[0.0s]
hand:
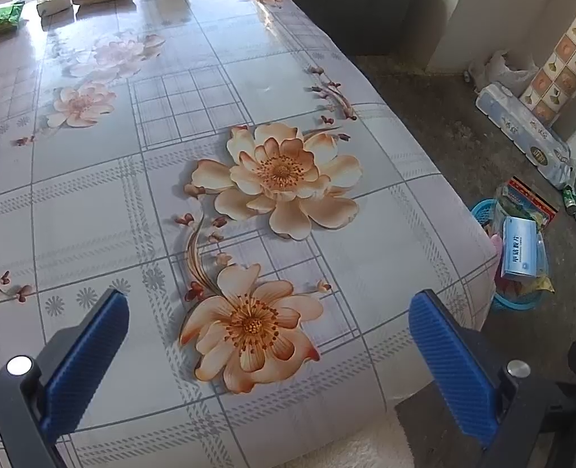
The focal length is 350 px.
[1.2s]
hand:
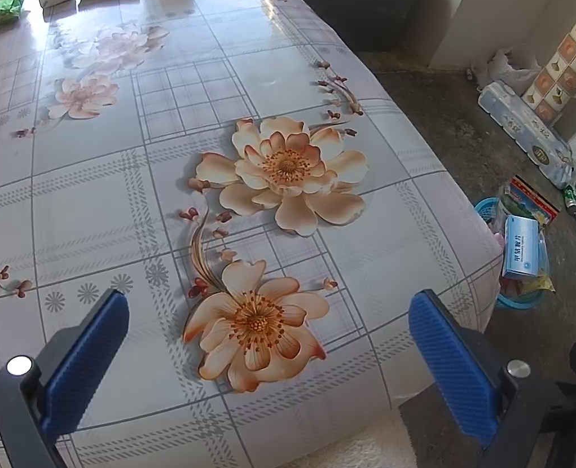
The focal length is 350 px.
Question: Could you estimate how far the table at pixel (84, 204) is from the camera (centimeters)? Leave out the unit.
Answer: 23.1

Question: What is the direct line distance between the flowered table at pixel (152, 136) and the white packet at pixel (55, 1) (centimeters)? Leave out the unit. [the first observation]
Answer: 34.2

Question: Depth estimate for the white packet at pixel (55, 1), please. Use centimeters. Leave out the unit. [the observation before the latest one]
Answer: 34.0

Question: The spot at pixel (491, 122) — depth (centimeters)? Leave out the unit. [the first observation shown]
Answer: 119.4

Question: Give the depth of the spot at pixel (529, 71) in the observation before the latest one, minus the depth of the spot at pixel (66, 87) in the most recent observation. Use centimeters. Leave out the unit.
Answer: 85.5

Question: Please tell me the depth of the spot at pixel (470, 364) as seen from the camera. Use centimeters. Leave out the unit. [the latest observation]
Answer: 7.4

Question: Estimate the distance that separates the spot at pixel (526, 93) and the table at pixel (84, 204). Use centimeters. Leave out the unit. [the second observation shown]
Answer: 161.7

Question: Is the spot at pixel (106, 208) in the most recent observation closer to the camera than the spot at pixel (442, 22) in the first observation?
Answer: yep

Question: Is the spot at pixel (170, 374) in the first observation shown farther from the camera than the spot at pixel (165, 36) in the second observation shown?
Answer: nope

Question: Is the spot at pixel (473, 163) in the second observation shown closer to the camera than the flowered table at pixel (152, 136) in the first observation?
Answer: nope

